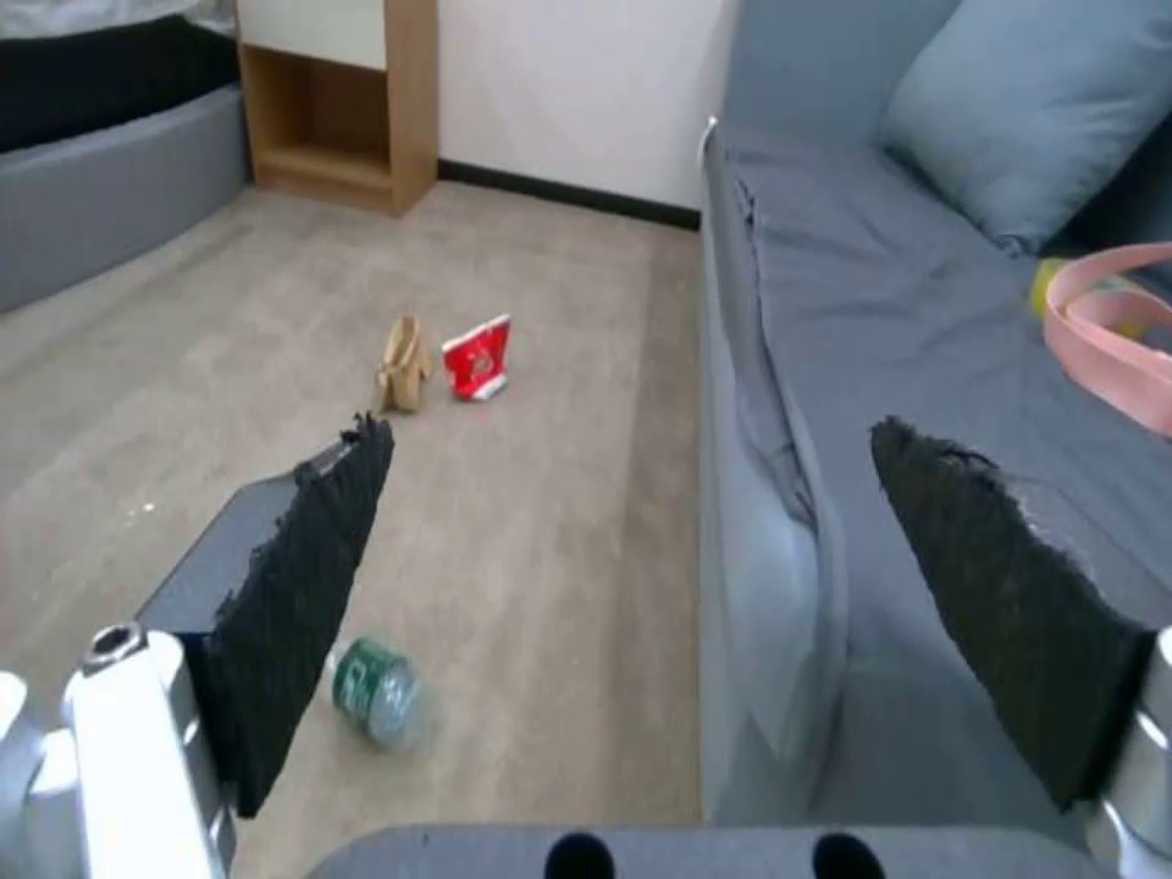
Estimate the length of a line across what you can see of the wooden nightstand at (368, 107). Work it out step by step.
Real span ~ 49.3 cm
Opposite edges: (247, 107), (436, 107)
Span in the image = 436 - 247 = 189 px
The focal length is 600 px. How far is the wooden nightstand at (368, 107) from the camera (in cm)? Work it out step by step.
Distance = focal length * real span / span in the image = 600 * 49.3 / 189 = 156.5 cm
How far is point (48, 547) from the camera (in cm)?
71.5
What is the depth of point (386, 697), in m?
0.576
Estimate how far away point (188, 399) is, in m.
0.947
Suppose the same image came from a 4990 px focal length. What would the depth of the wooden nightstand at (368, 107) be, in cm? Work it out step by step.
Distance = focal length * real span / span in the image = 4990 * 49.3 / 189 = 1301.6 cm
